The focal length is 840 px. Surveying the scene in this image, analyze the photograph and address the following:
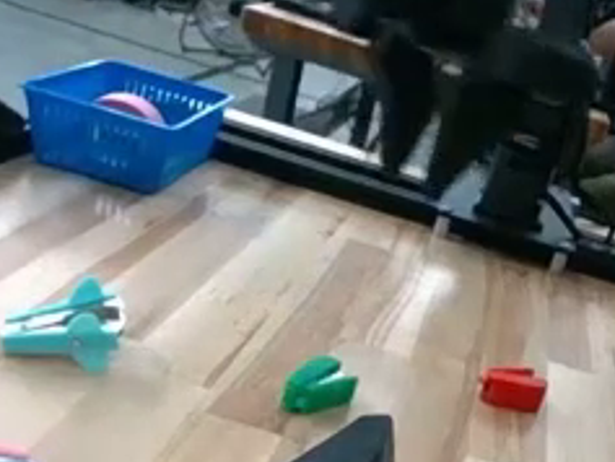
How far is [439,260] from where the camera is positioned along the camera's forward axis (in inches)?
28.37

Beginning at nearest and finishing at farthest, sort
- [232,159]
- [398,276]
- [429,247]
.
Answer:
1. [398,276]
2. [429,247]
3. [232,159]

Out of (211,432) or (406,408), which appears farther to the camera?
(406,408)

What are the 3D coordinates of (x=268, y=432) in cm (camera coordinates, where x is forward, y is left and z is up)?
(42.9, 1.9, -10.2)

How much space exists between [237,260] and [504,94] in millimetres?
251

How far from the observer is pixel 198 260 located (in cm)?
61.5

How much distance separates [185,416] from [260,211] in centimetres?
32.5

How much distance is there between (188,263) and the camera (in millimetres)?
607

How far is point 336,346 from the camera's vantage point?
53.2 cm

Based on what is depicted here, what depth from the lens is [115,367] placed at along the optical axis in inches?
18.13

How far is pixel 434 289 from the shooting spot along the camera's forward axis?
654 mm

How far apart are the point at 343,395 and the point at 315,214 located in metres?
0.321

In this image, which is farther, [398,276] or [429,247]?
[429,247]

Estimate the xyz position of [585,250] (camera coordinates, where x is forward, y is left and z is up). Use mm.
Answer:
(760, -259, -16)

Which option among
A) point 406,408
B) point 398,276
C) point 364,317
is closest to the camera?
point 406,408

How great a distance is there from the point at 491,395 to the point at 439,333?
9.3 centimetres

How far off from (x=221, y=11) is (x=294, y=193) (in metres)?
3.679

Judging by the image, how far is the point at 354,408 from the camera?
1.528 ft

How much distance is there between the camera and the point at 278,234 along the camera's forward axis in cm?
69.3

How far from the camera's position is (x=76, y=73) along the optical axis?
2.511ft

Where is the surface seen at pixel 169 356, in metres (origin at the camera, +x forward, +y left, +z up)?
(0.482, 0.073, -0.070)

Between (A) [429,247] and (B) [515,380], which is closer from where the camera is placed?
(B) [515,380]

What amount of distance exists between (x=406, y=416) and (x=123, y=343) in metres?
0.159
